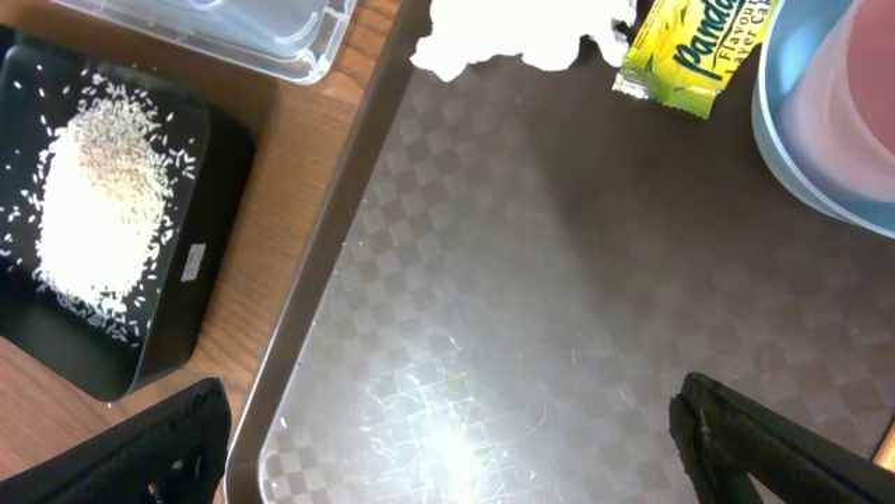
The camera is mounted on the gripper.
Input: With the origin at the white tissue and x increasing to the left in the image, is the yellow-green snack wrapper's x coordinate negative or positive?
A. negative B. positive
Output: A.
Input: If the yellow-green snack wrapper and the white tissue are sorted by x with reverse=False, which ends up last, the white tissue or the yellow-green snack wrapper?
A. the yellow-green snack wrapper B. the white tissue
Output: A.
